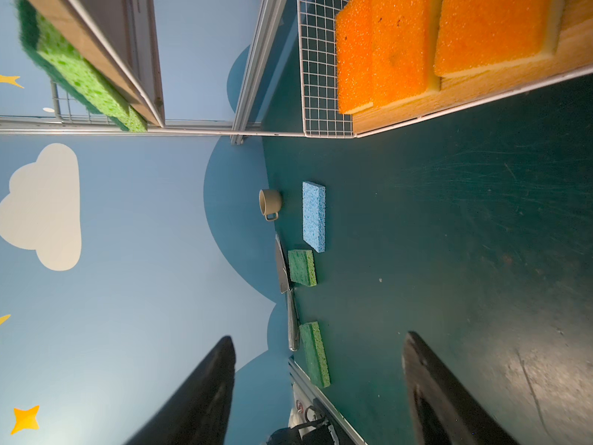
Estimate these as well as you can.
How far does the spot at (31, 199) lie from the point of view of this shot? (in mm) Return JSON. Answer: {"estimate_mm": 681}
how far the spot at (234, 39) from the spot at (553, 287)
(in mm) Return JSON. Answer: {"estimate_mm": 608}
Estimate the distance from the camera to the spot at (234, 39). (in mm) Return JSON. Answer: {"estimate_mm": 510}
